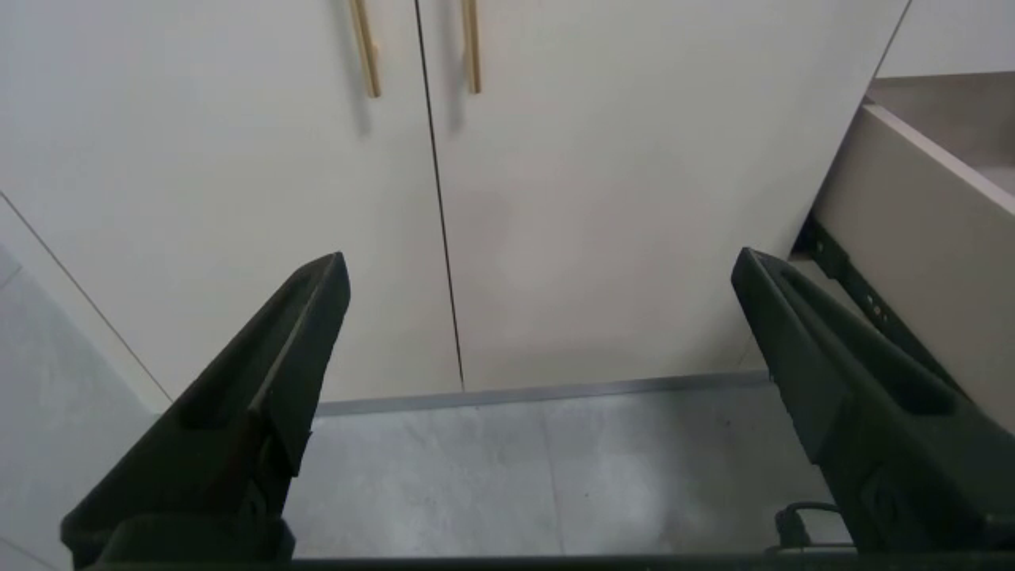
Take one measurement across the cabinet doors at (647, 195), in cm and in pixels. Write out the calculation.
Real size ≈ 40.1 cm
Edges: (443, 195), (814, 195)
Size in pixels = 814 − 443 = 371 px
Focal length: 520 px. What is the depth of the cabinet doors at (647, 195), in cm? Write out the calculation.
Distance = focal length × real size / size in pixels = 520 × 40.1 / 371 = 56.2 cm
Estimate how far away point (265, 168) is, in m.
0.471
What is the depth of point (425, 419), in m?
0.818
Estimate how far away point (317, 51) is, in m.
0.406
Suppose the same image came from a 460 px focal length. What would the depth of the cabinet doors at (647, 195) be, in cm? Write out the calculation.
Distance = focal length × real size / size in pixels = 460 × 40.1 / 371 = 49.7 cm
